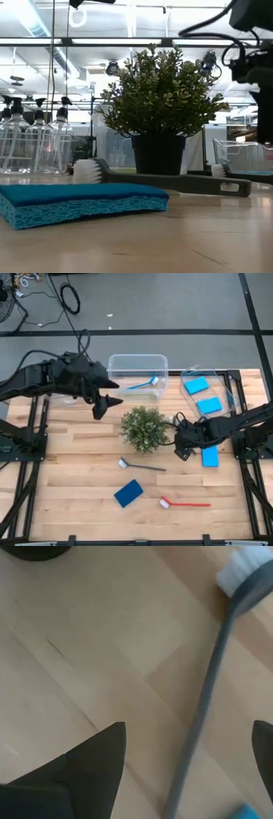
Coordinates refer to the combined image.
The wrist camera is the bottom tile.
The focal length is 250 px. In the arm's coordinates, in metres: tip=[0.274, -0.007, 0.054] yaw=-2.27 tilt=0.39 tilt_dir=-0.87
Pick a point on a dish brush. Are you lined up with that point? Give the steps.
Dish brush: pixel (207, 694)
Where the gripper would land: (175, 717)
Error right in the picture ≈ 0.023 m
Error up in the picture ≈ 0.016 m
Picture right, in the arm's axes = (cos(yaw), sin(yaw)) = (cos(-2.27), sin(-2.27)) = (-0.644, -0.765)
Picture up, in the arm's axes = (-sin(yaw), cos(yaw)) = (0.765, -0.644)
Move = error right × picture right + error up × picture up = 0.023 × (-0.644, -0.765) + 0.016 × (0.765, -0.644) = (-0.003, -0.028) m
Goal = tip + move = (0.274, -0.007) + (-0.003, -0.028) = (0.271, -0.035) m
Distance to move = √((-0.003)² + (-0.028)²) = 0.028 m
Lined up (within 0.02 m)? 0.028 ≥ 0.02, so no
